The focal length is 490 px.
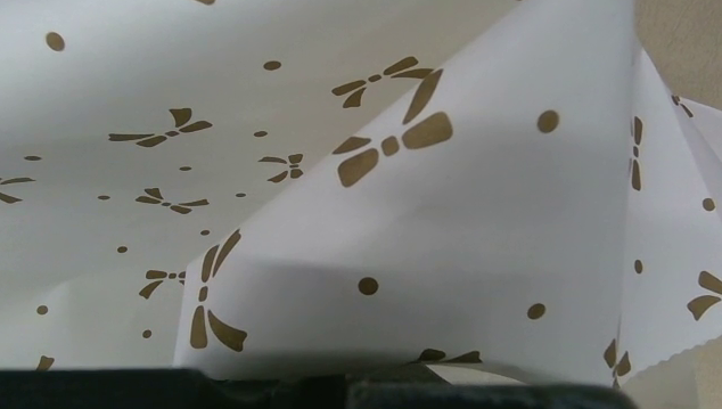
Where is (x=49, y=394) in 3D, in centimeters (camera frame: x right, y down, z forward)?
(-2.1, 1.3, 3.2)

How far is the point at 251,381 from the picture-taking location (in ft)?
0.244

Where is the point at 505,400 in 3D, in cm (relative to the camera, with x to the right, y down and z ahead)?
(1.0, 1.3, 3.2)

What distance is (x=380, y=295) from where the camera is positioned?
0.080m

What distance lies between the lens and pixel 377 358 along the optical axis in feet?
0.264

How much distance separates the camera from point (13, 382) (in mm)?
33

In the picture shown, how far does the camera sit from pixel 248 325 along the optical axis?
0.078 m

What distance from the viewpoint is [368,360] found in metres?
0.080

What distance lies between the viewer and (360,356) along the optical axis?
0.079 m

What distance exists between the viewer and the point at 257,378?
0.246 feet

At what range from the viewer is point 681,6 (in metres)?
0.229
